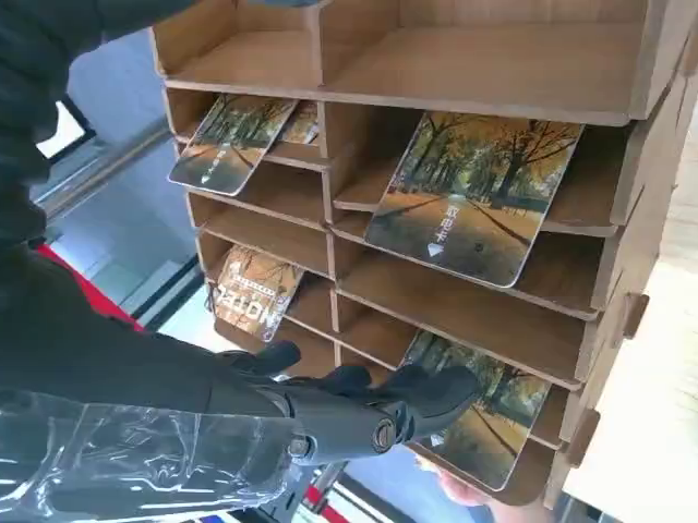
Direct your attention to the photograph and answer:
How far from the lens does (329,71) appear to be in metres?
0.170

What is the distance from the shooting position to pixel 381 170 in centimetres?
19.3

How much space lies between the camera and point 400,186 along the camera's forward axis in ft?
0.539

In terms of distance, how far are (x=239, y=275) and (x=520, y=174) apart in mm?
162

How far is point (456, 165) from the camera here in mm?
157

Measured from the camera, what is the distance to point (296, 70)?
0.627 feet

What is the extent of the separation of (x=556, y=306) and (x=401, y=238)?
52 mm

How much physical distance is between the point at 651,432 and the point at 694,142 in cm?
25.1

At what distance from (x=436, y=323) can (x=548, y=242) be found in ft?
0.160

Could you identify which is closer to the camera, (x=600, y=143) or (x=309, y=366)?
(x=600, y=143)

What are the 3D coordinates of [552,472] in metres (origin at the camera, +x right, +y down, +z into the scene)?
(0.073, 0.076, 0.167)

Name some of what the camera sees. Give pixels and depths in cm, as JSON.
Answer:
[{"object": "wooden card rack", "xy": [597, 316], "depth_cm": 13.5}]

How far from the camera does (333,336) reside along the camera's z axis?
0.701 ft

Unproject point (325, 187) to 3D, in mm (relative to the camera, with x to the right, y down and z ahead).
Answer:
(-9, -29, 186)

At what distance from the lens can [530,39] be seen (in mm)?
155

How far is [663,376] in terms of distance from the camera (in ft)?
0.934

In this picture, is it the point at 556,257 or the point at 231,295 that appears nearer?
the point at 556,257
